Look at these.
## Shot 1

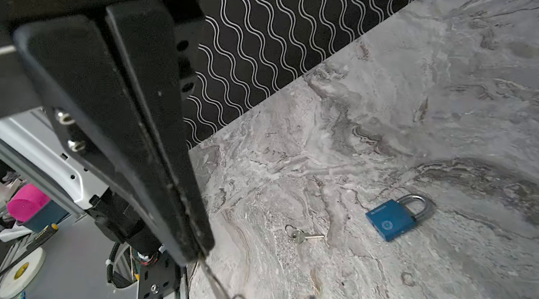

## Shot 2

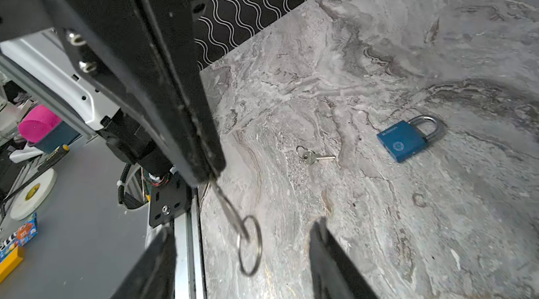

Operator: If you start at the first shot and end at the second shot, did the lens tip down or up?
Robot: down
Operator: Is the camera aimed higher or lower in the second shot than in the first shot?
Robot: lower
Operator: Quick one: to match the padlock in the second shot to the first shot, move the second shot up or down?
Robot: down
